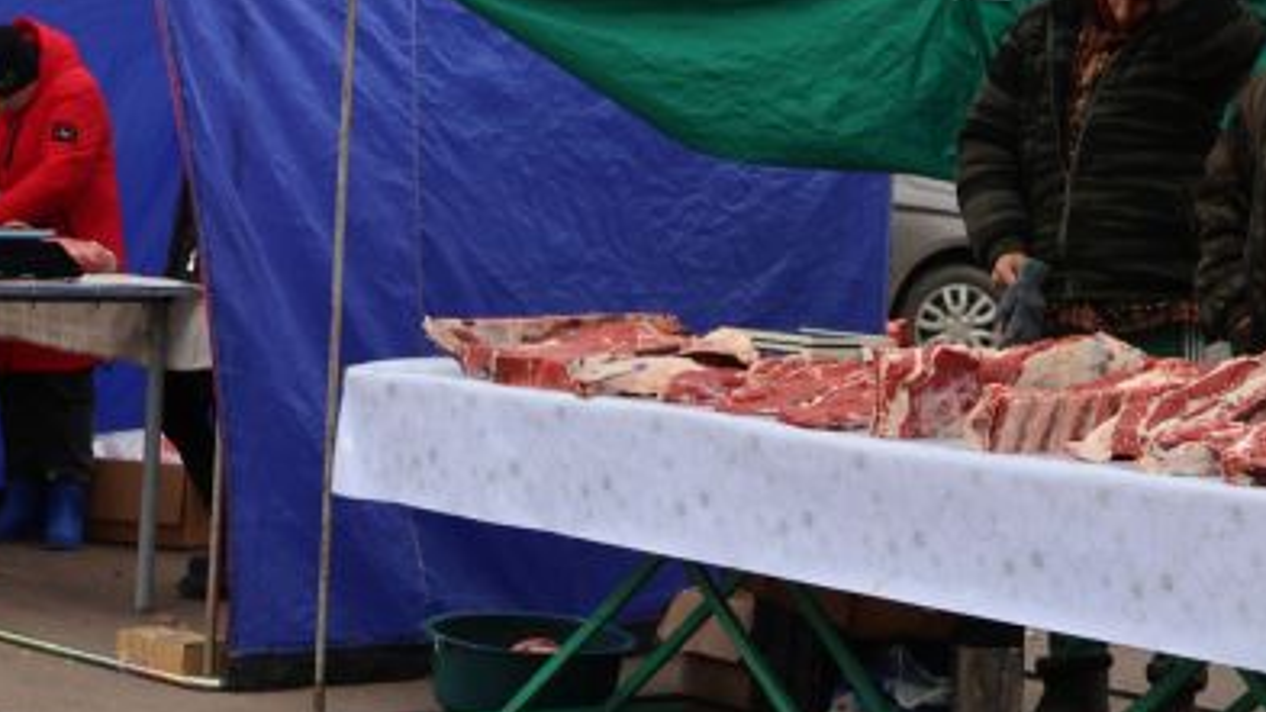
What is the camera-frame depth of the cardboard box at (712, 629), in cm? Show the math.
Edges: (658, 625), (752, 625)
True span parallel to the image plane ≈ 25.9 cm
Span in pixels = 752 - 658 = 94 px
Focal length ≈ 3380 px
Distance = focal length × true span / span in pixels = 3380 × 25.9 / 94 = 931.3 cm
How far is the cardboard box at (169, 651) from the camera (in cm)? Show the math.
Edges: (115, 643), (210, 656)
True span parallel to the image plane ≈ 27.1 cm
Span in pixels = √((210 - 115)² + (656 - 643)²) = 96 px
Distance = focal length × true span / span in pixels = 3380 × 27.1 / 96 = 954.1 cm
